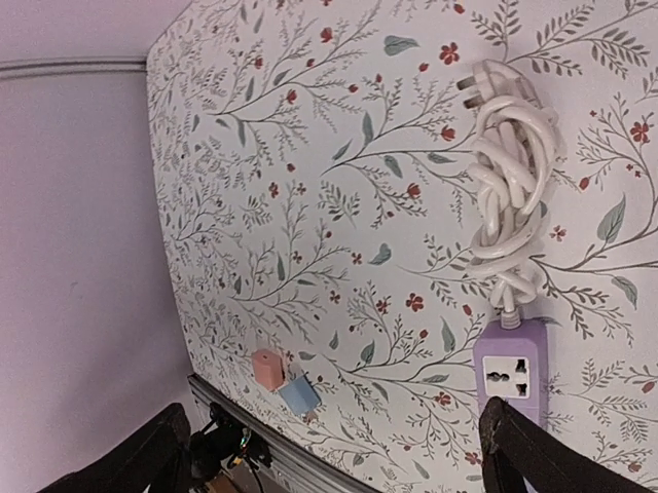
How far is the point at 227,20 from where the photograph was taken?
0.38 meters

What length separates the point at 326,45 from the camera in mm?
292

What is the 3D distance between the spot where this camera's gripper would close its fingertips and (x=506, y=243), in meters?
0.14

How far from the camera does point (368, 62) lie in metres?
0.27

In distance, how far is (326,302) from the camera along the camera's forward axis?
36.5 centimetres

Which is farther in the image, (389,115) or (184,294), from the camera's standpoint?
(184,294)

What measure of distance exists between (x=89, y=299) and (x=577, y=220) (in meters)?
0.78

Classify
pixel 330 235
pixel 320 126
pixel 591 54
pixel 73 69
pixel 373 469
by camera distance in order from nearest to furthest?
pixel 591 54
pixel 320 126
pixel 330 235
pixel 373 469
pixel 73 69

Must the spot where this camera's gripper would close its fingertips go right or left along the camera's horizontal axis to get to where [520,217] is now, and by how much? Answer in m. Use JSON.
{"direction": "right", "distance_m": 0.107}

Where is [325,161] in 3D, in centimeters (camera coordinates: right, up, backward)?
(-0.5, 7.8, -32.4)

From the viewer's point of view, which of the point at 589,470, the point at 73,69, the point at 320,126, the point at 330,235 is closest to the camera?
the point at 589,470

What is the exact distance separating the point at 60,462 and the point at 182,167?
715 millimetres

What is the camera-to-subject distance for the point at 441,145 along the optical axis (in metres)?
0.24

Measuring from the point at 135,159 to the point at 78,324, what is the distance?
36.4 centimetres

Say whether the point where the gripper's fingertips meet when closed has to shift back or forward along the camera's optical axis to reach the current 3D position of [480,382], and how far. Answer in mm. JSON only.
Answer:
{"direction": "forward", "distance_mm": 133}

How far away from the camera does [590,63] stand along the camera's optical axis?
156 millimetres

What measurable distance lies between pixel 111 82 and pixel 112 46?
93mm

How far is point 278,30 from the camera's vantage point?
32.8 cm

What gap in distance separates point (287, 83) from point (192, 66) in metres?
0.24

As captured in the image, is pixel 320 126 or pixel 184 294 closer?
pixel 320 126

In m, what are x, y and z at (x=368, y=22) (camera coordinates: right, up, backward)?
(0.032, 0.189, -0.256)

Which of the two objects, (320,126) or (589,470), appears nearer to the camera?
(589,470)

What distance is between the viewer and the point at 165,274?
0.72 m

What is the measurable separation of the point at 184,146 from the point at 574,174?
0.53 meters

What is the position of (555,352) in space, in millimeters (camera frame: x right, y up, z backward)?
(163, -78, -210)

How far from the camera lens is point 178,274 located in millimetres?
644

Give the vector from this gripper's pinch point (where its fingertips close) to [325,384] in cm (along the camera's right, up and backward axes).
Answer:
(-0.7, -11.5, -30.5)
